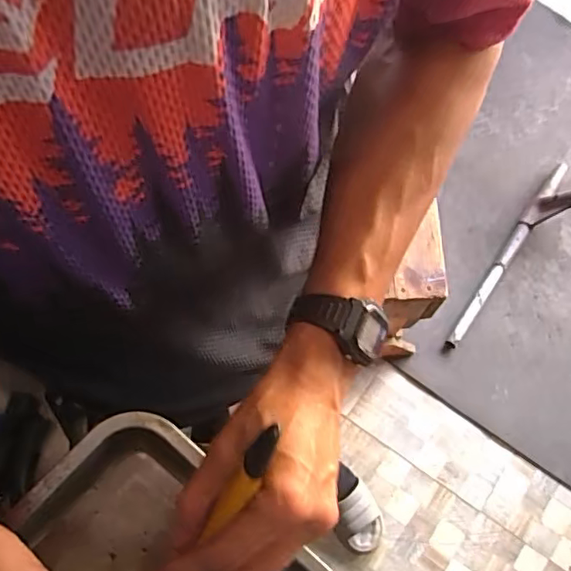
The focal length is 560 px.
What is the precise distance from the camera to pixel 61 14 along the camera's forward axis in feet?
0.68

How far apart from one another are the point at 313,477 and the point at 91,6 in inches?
8.94

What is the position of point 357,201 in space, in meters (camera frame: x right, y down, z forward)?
(0.044, -0.048, 0.364)

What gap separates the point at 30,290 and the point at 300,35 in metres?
0.20

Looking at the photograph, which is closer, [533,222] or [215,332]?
[215,332]

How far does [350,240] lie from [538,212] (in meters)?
1.46

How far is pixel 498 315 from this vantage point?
1568mm

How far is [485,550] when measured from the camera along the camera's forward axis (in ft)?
4.25

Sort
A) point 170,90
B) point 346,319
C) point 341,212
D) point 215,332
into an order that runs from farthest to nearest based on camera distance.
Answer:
point 215,332 > point 341,212 > point 346,319 > point 170,90

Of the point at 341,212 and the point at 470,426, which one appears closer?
the point at 341,212

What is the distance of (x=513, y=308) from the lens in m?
1.58

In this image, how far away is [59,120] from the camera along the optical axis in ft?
0.76

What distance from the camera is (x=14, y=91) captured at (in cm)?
21.9

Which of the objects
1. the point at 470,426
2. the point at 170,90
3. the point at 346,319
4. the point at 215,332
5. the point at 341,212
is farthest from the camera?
the point at 470,426

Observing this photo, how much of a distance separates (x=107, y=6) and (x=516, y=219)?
1.63 metres

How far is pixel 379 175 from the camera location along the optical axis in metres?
0.36

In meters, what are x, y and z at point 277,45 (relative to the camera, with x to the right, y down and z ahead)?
(-0.003, -0.094, 0.252)

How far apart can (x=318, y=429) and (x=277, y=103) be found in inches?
6.66

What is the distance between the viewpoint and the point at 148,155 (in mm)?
266

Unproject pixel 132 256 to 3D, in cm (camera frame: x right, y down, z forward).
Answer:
(-8.2, -1.3, 31.1)

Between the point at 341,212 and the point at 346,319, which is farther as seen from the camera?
the point at 341,212

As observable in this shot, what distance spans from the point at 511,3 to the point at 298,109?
0.475 feet

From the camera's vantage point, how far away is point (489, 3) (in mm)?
339
